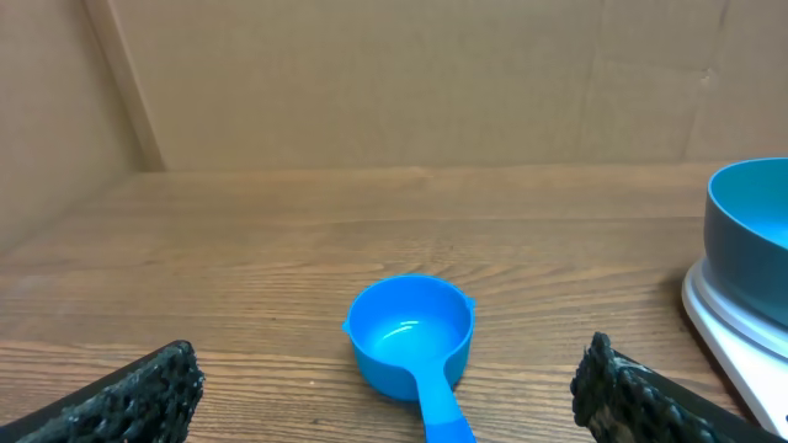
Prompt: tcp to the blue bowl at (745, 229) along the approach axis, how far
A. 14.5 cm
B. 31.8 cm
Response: A

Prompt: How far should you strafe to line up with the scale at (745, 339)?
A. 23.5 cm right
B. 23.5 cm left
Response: A

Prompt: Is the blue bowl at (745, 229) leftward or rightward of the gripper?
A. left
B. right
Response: B

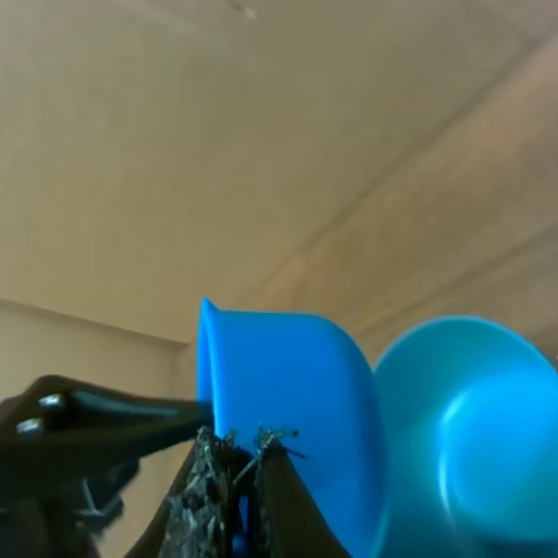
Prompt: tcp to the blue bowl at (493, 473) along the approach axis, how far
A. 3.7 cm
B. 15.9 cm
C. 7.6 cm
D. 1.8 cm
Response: B

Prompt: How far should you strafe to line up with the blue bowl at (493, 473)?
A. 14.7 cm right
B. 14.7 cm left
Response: A

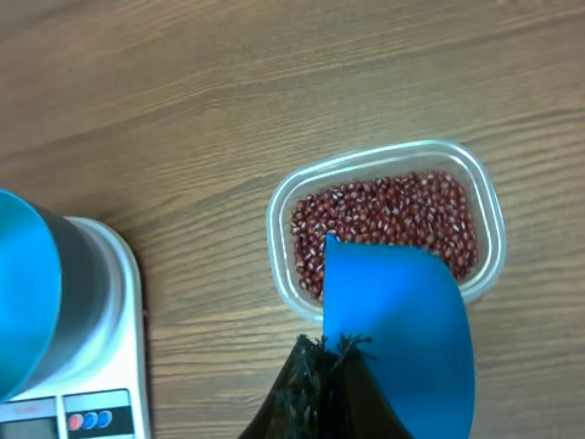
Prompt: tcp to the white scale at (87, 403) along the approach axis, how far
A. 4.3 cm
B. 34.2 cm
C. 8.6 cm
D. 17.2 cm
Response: D

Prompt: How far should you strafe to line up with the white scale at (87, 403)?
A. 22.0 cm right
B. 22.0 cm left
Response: B

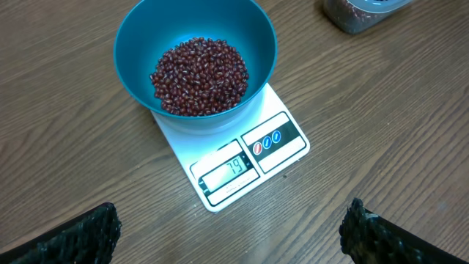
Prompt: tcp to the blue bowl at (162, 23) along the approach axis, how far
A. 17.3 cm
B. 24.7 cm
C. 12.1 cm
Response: B

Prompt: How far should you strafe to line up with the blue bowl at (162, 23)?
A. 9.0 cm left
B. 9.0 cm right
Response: A

